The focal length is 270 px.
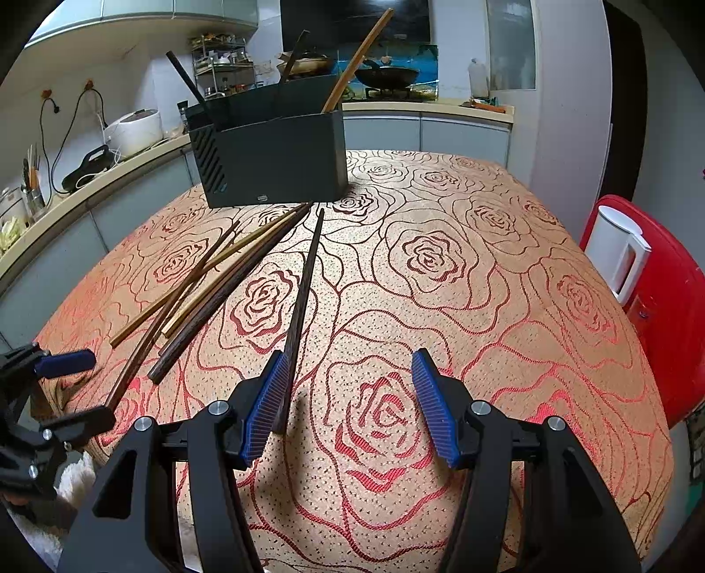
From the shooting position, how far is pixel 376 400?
132mm

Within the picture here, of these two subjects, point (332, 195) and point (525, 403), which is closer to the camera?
point (525, 403)

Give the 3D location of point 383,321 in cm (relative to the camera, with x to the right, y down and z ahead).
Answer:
(2.1, 2.1, 17.3)

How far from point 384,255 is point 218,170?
0.881 ft

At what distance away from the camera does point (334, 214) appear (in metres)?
0.299

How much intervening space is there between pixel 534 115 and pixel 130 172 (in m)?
1.292

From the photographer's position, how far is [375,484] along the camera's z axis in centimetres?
9.8

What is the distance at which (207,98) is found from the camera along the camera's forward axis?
1.072 m

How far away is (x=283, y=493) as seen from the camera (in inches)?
3.70

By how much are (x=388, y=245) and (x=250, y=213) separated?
7.57 inches

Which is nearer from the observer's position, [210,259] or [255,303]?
[255,303]

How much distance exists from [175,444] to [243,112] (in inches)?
15.12

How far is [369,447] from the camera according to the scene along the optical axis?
112 mm

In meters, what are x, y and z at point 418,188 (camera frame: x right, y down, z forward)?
(0.096, -0.140, 0.353)

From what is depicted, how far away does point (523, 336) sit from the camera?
0.502 feet

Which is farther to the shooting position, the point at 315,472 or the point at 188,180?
the point at 188,180

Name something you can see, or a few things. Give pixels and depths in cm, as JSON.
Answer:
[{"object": "black chopstick", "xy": [304, 299], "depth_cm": 19.1}, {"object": "dark utensil holder", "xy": [273, 158], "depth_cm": 30.0}]

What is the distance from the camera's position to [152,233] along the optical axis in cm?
32.6
